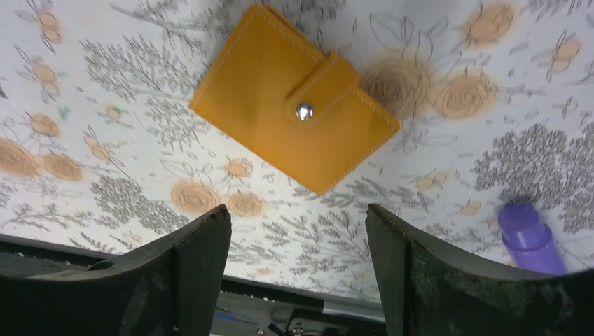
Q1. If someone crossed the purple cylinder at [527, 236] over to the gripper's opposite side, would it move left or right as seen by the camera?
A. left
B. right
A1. A. left

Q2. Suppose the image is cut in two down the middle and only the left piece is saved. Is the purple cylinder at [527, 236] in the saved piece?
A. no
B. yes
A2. A. no

